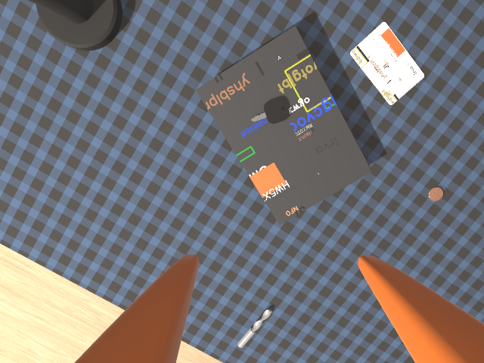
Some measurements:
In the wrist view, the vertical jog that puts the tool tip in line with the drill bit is 268 millimeters down.
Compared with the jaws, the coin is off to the right.
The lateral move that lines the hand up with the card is 165 millimeters to the right.
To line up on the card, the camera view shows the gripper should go up.
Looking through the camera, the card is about 384 millimeters away.
